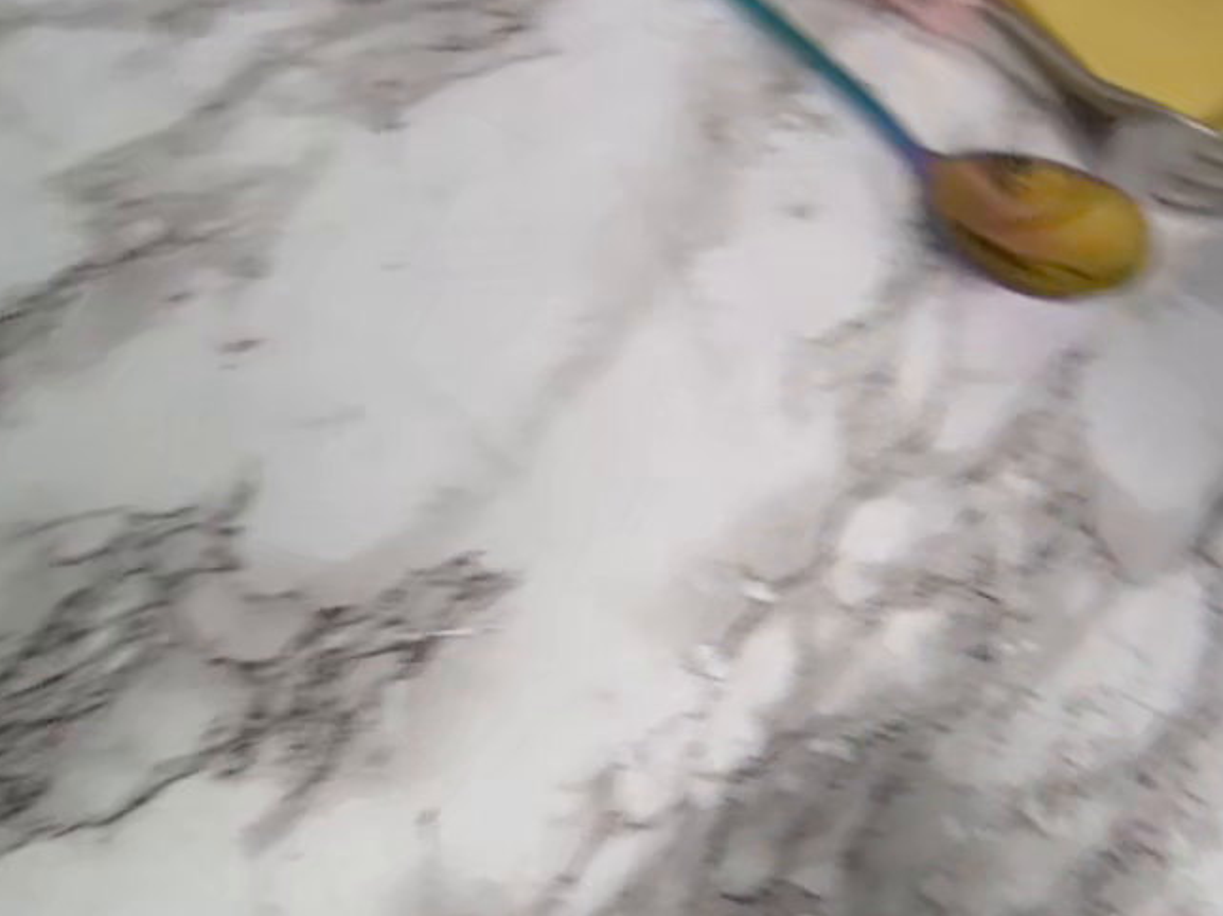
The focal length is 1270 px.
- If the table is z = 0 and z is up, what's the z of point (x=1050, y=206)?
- Its height is 15 mm.
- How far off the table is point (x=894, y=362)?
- Its height is 0 mm.
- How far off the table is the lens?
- The camera is at 243 mm.
